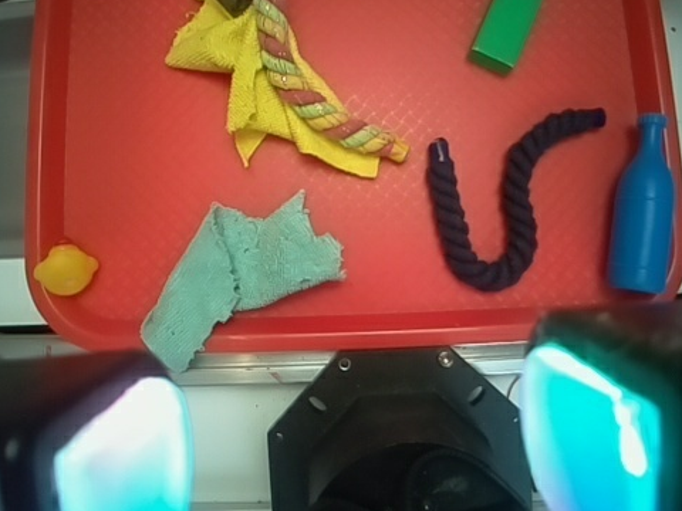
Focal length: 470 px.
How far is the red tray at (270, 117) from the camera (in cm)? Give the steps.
Physical size ≈ 42.7 cm
Edges: (30, 125), (672, 104)
Apparent size = √((672 − 30)² + (125 − 104)²) = 642 px
Distance = focal length × physical size / apparent size = 470 × 42.7 / 642 = 31.3 cm
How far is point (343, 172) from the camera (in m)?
0.31
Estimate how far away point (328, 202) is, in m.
0.31
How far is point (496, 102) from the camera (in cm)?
31.7
